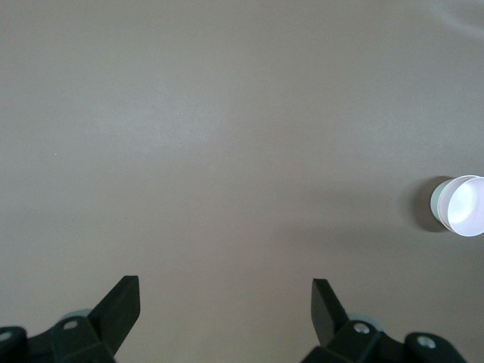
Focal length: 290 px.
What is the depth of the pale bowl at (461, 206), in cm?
57.0
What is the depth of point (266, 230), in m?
0.64
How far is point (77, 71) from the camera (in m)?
0.62
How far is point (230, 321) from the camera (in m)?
0.66
